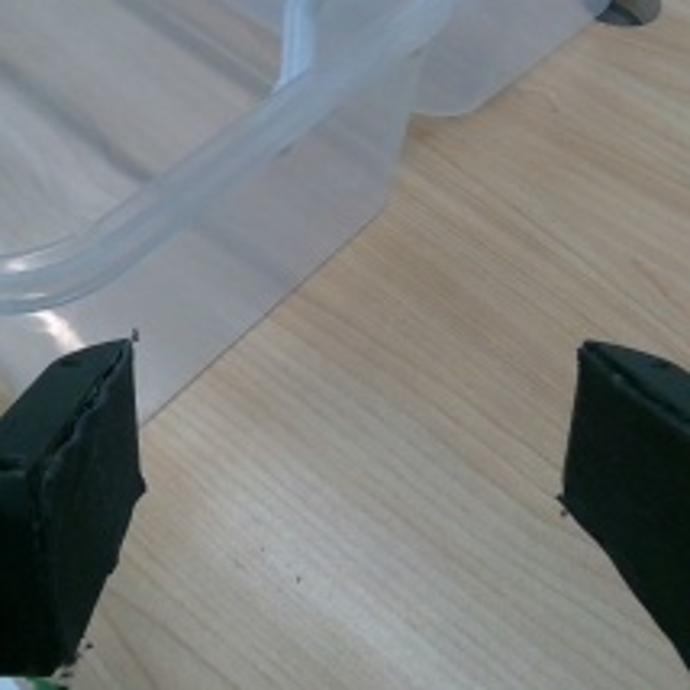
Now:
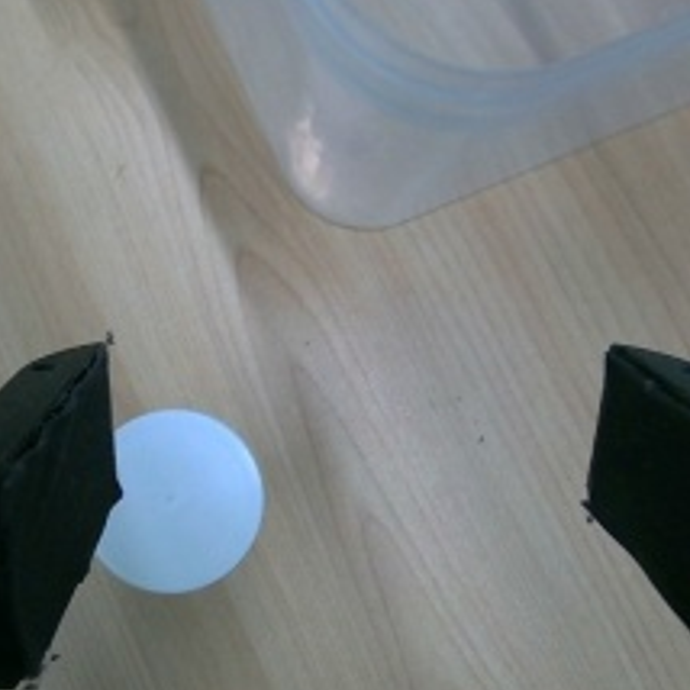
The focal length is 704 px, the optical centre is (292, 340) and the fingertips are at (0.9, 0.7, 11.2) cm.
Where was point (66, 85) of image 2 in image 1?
out of view
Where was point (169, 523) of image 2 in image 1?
out of view
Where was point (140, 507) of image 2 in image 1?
out of view
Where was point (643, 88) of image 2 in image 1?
[299, 226]
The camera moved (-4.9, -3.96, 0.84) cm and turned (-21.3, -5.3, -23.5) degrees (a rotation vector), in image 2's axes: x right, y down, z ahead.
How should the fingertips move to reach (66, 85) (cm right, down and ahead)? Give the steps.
Same point in image 1: out of view, so can't triangulate
Estimated depth ≈ 22.0 cm
Right of the camera = (x - centre x) * depth / focal length = (66 - 292) * 22.0 / 704 = -7.1 cm
Down from the camera = (y - centre y) * depth / focal length = (85 - 340) * 22.0 / 704 = -8.0 cm
Offset = (right, down, depth) - fingertips = (-7.1, -8.0, 22.0) - (0.9, 0.7, 11.2) = (-8.0, -8.7, 10.8) cm
Between the fingers? no
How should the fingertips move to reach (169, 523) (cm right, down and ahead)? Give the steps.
Same point in image 1: out of view, so can't triangulate
Estimated depth ≈ 15.4 cm
Right of the camera = (x - centre x) * depth / focal length = (169 - 292) * 15.4 / 704 = -2.7 cm
Down from the camera = (y - centre y) * depth / focal length = (523 - 340) * 15.4 / 704 = 4.0 cm
Offset = (right, down, depth) - fingertips = (-2.7, 4.0, 15.4) - (0.9, 0.7, 11.2) = (-3.6, 3.3, 4.2) cm
Between the fingers? no
